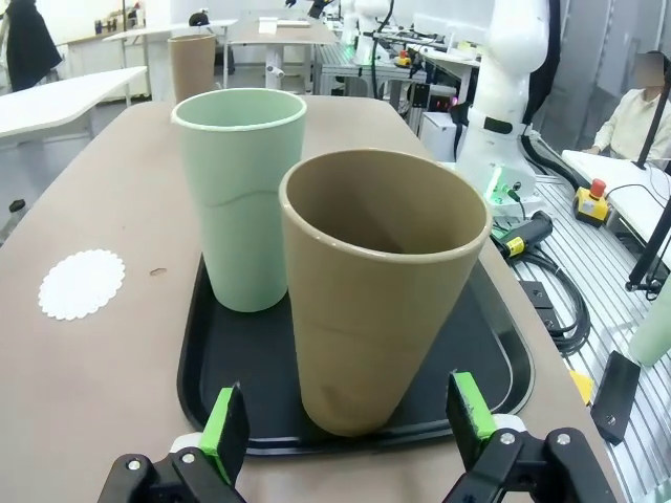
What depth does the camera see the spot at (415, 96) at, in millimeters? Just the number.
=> 2068
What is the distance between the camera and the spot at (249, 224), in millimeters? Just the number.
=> 241
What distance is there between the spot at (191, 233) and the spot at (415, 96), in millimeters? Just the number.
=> 2012
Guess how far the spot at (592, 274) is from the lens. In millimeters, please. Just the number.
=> 617
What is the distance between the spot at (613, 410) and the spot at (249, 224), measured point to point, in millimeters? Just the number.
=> 496
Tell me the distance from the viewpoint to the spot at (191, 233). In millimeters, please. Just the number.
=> 380
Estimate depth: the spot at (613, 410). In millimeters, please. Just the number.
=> 371
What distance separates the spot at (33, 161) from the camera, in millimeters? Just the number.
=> 2375
